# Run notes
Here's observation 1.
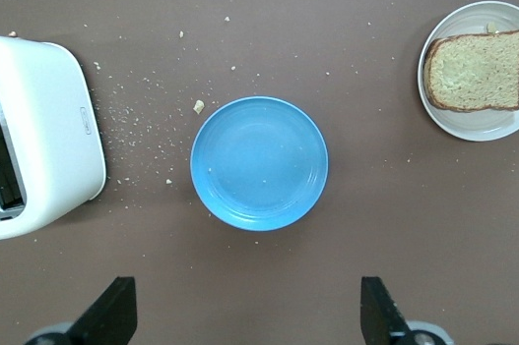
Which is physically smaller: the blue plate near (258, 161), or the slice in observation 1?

slice

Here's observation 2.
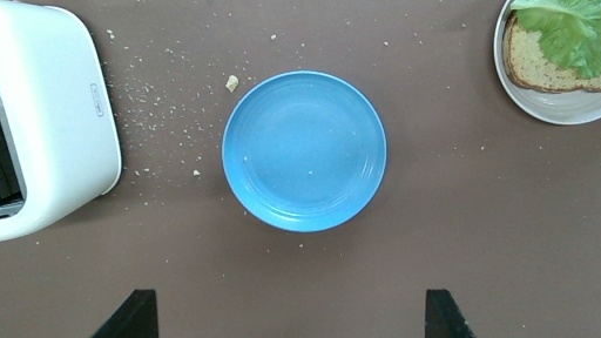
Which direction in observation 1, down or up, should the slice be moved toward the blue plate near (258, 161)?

down

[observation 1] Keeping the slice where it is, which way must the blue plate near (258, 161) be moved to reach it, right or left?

right

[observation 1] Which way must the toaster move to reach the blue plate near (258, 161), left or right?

right

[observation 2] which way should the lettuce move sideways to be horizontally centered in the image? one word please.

left

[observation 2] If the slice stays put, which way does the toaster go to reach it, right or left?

right

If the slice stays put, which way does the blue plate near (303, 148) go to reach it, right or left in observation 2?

right

